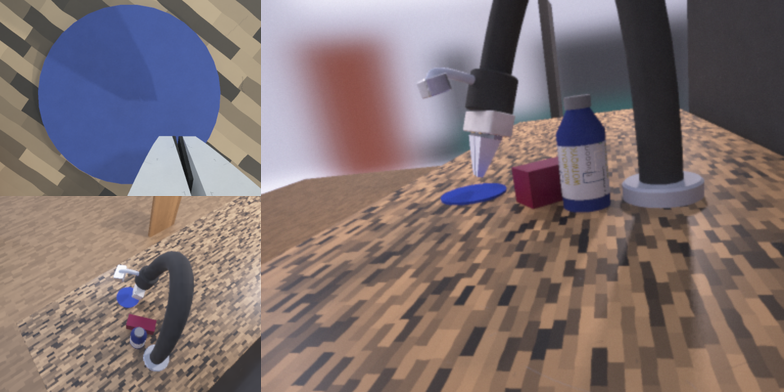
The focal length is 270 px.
<question>Say whether the coaster located at column 126, row 89 is located less than 0.08 m from the camera that shot this.</question>
<answer>No.</answer>
<question>Give me the direct distance from the coaster located at column 126, row 89 to the surface at column 58, row 153. Use m.</question>
<answer>0.055 m.</answer>
<question>Depth to the surface at column 230, row 133, please. Use m.</question>
<answer>0.153 m.</answer>
<question>What's the length of the vector from the surface at column 140, row 164 to the surface at column 230, row 133 (m)?</question>
<answer>0.054 m.</answer>
<question>Tell me how far into the scene the surface at column 140, row 164 sits, measured from the camera. Use m.</question>
<answer>0.152 m.</answer>
<question>Report the depth value at the surface at column 66, row 64. Use m.</question>
<answer>0.142 m.</answer>
<question>Let me know the depth of the surface at column 229, row 40. Use m.</question>
<answer>0.144 m.</answer>
